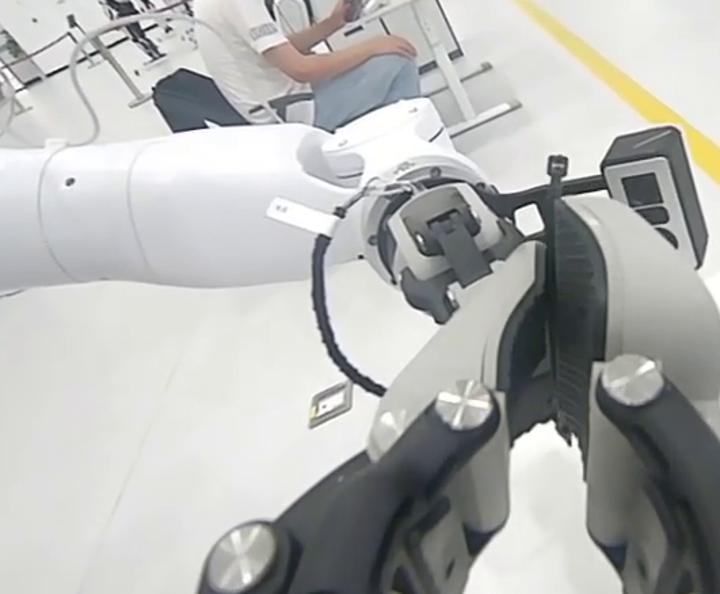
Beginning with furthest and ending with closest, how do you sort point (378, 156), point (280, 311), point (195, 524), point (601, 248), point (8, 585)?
1. point (280, 311)
2. point (8, 585)
3. point (195, 524)
4. point (378, 156)
5. point (601, 248)

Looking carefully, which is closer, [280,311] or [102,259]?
[102,259]

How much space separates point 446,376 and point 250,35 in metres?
2.423

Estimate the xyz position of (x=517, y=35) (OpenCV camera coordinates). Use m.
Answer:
(0.943, -1.601, 3.458)

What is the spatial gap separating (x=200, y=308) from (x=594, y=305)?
2.791 m

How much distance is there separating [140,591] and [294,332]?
0.840m

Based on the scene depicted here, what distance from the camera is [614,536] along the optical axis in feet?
0.286

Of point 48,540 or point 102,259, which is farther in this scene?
point 48,540

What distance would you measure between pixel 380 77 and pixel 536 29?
161.8cm

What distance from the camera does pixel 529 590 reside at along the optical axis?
39.8 centimetres

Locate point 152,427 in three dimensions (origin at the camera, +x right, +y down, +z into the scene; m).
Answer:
(-0.607, 0.402, 2.301)

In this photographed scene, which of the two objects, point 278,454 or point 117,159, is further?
point 278,454

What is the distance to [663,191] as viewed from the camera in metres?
0.243

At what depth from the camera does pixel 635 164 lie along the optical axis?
0.245m

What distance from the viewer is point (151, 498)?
2.012m

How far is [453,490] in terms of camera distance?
0.081 metres

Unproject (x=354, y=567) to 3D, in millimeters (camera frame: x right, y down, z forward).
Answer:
(1, 29, 73)

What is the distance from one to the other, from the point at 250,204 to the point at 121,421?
2.236 m

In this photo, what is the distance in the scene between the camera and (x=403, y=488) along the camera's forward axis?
8.0 cm

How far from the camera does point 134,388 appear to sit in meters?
2.564

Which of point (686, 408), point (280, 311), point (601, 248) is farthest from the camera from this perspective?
point (280, 311)

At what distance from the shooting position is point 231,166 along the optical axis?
366 millimetres

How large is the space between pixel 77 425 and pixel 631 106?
7.681 feet
